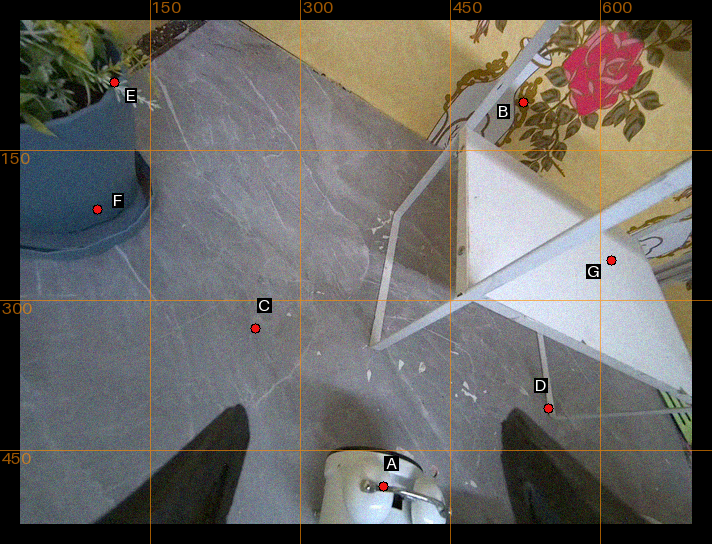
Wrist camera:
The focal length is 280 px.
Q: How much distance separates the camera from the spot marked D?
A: ~15.3 inches.
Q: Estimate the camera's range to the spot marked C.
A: ~11.2 inches.
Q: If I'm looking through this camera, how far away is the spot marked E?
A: ~7.3 inches.
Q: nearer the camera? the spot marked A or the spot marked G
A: The spot marked A.
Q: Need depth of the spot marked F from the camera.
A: ~9.6 inches.
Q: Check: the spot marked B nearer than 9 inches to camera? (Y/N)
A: N.
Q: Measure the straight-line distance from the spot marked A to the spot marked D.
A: ~13.2 inches.
